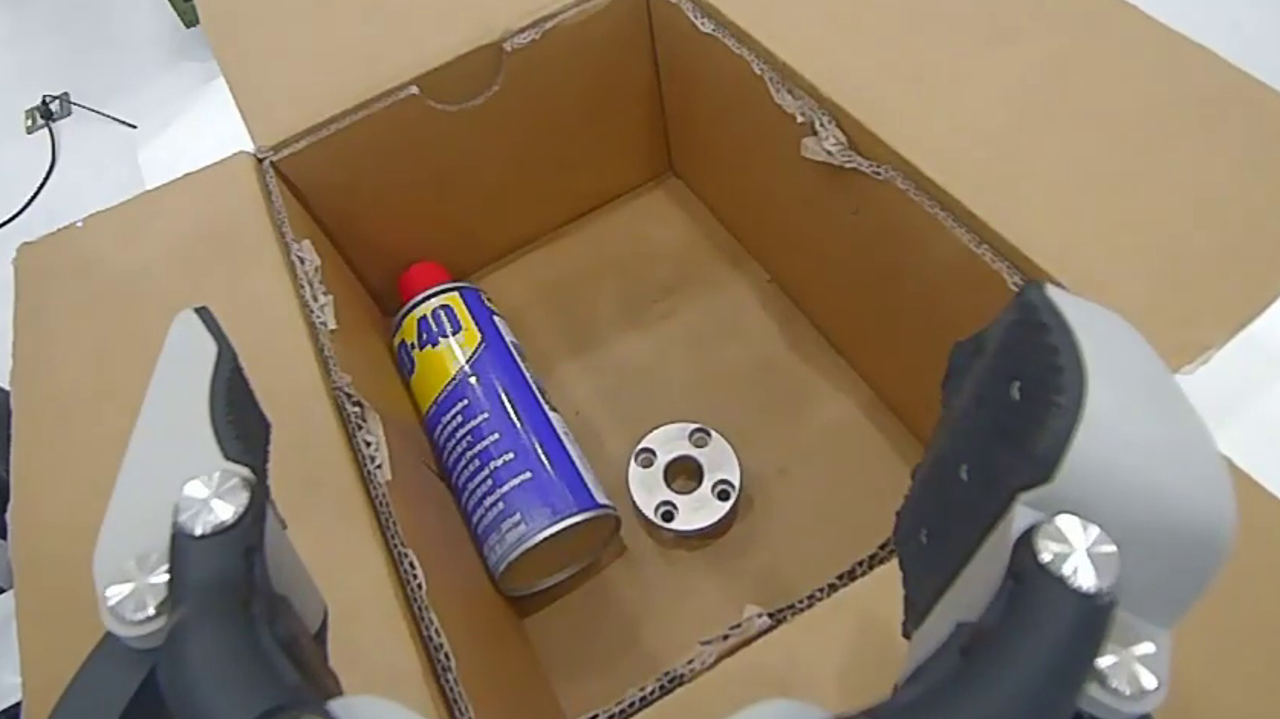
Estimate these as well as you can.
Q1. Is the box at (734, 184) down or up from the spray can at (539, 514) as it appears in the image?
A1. up

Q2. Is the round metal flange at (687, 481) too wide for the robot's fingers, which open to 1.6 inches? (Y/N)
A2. Y

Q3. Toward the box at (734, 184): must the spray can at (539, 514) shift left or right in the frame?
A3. right

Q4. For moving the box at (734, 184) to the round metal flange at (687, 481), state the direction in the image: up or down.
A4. down

